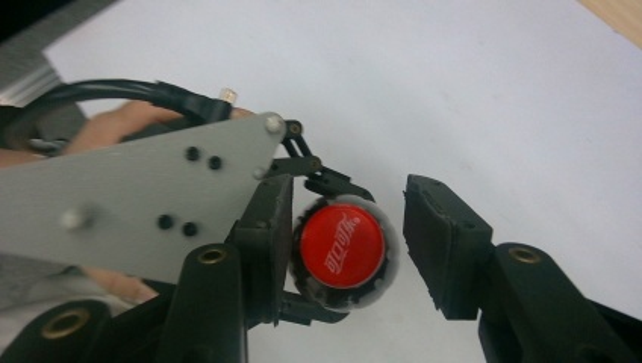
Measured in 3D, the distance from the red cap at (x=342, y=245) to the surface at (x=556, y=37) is thirty-seven centimetres.
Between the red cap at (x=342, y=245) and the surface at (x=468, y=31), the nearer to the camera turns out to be the red cap at (x=342, y=245).
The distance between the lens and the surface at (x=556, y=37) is thirty-three centimetres.
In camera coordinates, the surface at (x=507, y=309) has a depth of six centimetres.
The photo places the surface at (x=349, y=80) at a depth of thirty-four centimetres.
